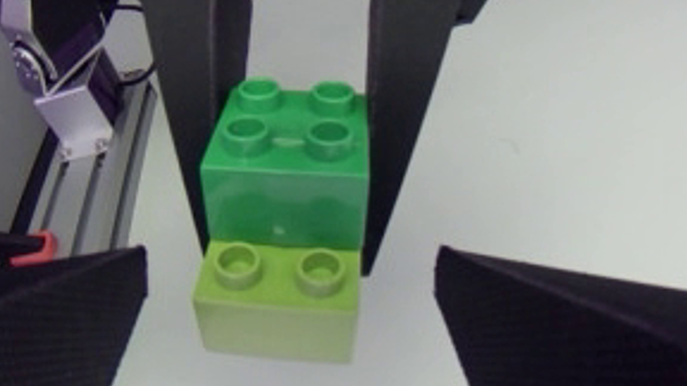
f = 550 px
estimated depth of the dark green brick near (289, 172): 0.098 metres
depth of the point at (175, 187): 0.451 metres
the lime brick near (280, 299) camera depth: 0.100 metres
the point at (339, 248) depth: 0.108 metres
the point at (454, 318) camera range: 0.111 metres
